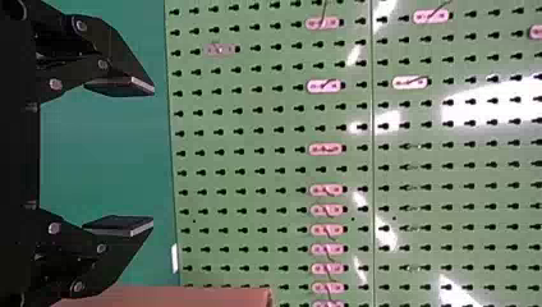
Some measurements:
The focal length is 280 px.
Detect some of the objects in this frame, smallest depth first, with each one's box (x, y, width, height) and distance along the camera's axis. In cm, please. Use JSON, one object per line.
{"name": "pink pegboard hook", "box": [413, 9, 37, 15], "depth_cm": 62.6}
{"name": "pink pegboard hook", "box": [392, 75, 38, 15], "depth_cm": 63.8}
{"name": "pink pegboard hook", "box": [306, 17, 35, 14], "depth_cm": 64.6}
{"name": "pink pegboard hook", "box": [307, 79, 36, 14], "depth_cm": 65.4}
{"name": "green pegboard", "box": [166, 0, 376, 307], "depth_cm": 65.6}
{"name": "pink pegboard hook", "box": [308, 143, 37, 13], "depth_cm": 66.3}
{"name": "pink pegboard hook", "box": [205, 43, 34, 13], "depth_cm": 66.8}
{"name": "pink pegboard hook", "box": [309, 184, 35, 13], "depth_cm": 66.8}
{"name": "pink pegboard hook", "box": [311, 224, 33, 14], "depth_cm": 67.1}
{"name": "pink pegboard hook", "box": [311, 205, 33, 12], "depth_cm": 67.3}
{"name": "pink pegboard hook", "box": [311, 243, 35, 13], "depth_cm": 67.5}
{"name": "pink pegboard hook", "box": [312, 283, 33, 11], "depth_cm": 68.6}
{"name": "pink pegboard hook", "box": [311, 264, 34, 11], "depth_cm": 68.7}

